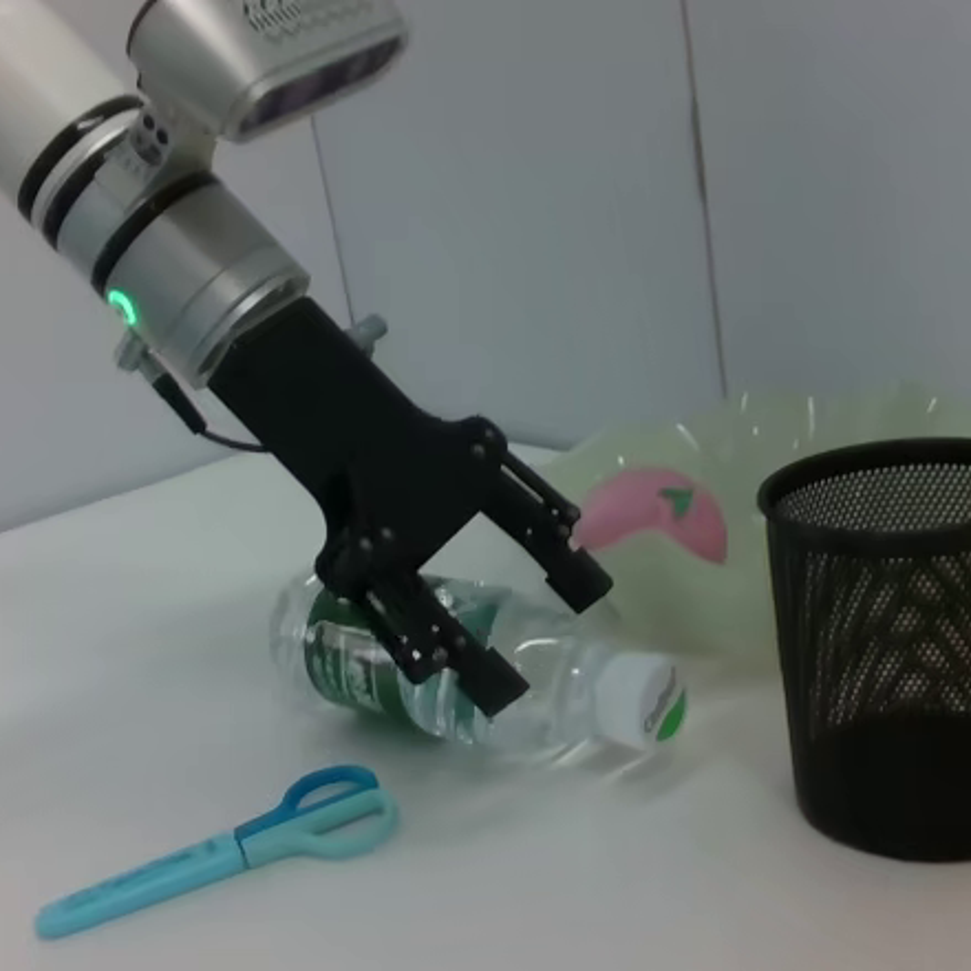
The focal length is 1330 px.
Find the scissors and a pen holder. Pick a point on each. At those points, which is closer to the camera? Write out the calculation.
Scissors: pixel (301, 826), depth ≈ 46.0 cm
Pen holder: pixel (914, 550), depth ≈ 35.8 cm
Depths: 35.8 < 46.0
Closer: pen holder
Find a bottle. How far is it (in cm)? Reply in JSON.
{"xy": [594, 689], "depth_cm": 45.2}
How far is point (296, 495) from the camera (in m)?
0.884
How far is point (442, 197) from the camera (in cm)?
88.6
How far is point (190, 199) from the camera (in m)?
0.419
